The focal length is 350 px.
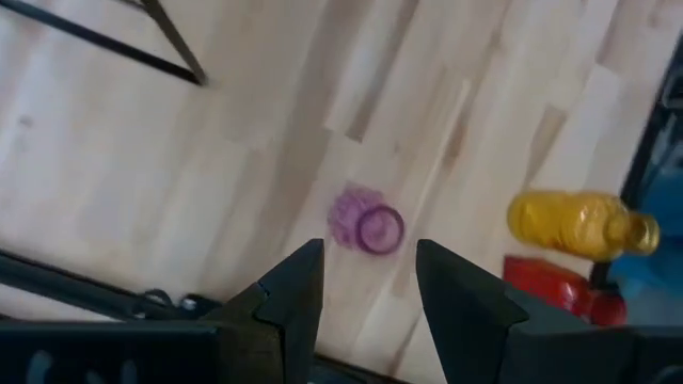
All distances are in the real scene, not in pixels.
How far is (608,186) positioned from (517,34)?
21.3 centimetres

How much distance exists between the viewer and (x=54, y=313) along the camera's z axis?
1.015 ft

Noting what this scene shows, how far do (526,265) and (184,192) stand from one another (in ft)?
1.178

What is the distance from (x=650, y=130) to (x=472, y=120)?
0.771ft

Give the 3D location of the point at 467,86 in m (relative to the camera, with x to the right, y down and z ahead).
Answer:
(0.137, -0.119, 0.379)

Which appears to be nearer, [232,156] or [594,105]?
[232,156]

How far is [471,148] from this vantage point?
38.2 centimetres

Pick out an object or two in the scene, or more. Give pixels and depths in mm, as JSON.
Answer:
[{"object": "small pink vase", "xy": [364, 222], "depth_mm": 363}]

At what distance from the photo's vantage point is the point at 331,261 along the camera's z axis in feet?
1.181

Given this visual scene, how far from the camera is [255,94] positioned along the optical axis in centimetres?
34.2

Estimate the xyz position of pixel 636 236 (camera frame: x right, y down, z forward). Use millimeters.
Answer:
(237, 33, 276)

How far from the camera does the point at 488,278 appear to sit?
7.7 centimetres

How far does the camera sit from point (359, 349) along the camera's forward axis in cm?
36.8

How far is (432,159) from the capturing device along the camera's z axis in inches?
14.76

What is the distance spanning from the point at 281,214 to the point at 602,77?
1.338 feet

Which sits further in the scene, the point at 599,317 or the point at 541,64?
the point at 541,64

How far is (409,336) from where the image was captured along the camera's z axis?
14.85 inches

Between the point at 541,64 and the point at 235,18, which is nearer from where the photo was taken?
the point at 235,18
